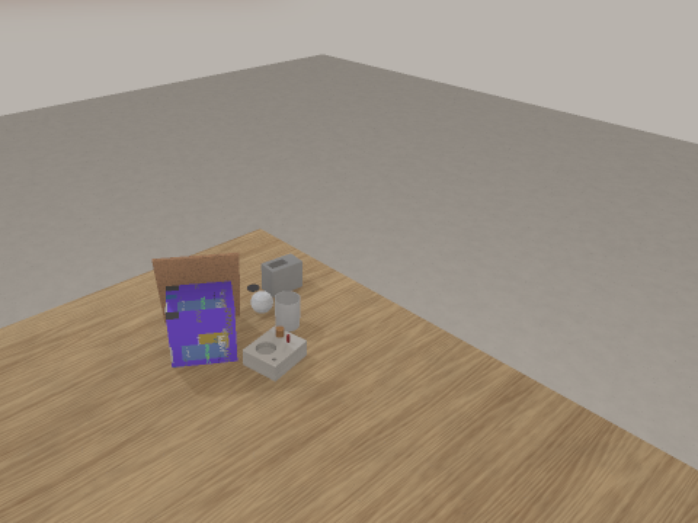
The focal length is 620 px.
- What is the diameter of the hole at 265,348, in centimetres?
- 3 centimetres.
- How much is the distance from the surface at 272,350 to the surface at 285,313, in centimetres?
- 8 centimetres.
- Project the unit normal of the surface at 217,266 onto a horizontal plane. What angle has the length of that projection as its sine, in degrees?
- 65 deg.
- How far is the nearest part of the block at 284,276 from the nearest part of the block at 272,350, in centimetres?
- 13 centimetres.
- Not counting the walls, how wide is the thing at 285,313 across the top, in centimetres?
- 4 centimetres.
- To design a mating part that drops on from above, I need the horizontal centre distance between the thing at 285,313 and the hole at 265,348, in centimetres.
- 11 centimetres.
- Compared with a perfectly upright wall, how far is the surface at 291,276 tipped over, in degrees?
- 0 deg.
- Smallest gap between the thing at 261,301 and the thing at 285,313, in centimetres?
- 2 centimetres.
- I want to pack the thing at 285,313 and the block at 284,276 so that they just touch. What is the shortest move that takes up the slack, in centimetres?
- 7 centimetres.
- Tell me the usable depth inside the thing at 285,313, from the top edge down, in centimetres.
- 5 centimetres.
